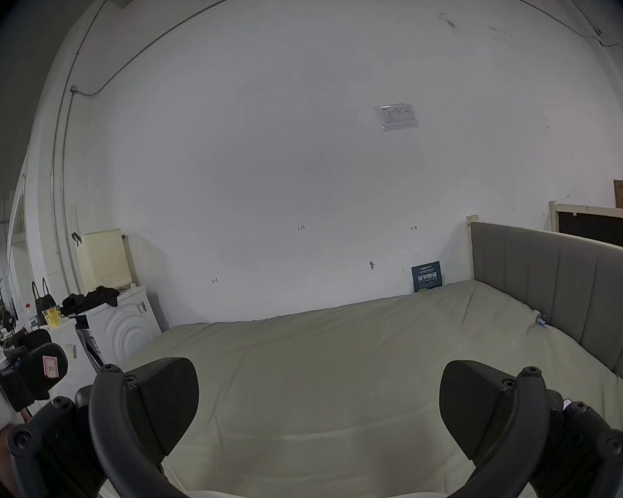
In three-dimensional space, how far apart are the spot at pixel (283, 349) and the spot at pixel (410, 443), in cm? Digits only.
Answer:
62.6
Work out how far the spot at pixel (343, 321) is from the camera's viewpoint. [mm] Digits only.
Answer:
985
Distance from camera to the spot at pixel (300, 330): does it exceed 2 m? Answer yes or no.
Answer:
no
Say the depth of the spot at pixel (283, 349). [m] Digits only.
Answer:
0.850
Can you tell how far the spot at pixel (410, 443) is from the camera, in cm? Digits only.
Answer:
31.5
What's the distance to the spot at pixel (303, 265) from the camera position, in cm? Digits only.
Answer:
124.8
